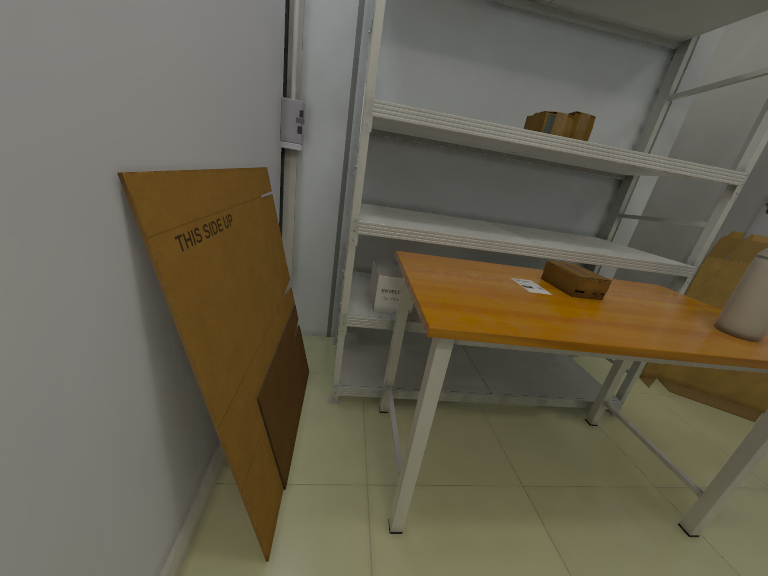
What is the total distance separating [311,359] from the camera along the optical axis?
1.705 metres

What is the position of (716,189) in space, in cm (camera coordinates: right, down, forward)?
(244.1, -72.3, 224.1)

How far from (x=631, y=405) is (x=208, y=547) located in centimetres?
212.3

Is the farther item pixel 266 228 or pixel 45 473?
pixel 266 228

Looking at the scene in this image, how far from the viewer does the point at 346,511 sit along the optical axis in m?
0.988

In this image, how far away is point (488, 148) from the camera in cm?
153.7

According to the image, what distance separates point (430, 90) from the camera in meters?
1.494

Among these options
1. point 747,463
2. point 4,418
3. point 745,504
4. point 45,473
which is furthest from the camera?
point 745,504

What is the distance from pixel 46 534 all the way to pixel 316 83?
1.656 m

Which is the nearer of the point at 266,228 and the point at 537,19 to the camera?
the point at 266,228

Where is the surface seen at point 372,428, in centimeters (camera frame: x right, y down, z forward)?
(-5.0, 60.7, 131.9)

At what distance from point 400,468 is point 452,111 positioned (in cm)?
159.9

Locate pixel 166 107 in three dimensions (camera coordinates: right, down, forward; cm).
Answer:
(-39.6, -32.8, 55.5)

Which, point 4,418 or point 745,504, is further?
point 745,504

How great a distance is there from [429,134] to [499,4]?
0.680 meters

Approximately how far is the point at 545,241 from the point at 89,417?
4.998 ft

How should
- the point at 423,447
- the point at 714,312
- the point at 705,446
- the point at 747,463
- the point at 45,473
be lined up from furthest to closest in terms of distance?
1. the point at 705,446
2. the point at 714,312
3. the point at 747,463
4. the point at 423,447
5. the point at 45,473

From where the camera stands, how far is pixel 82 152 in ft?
1.286

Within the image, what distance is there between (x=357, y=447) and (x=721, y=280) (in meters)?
2.310

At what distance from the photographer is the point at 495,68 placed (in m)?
1.487

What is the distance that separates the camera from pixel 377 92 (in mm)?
1475

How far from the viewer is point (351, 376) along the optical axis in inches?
57.66

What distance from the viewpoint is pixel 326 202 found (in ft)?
5.384
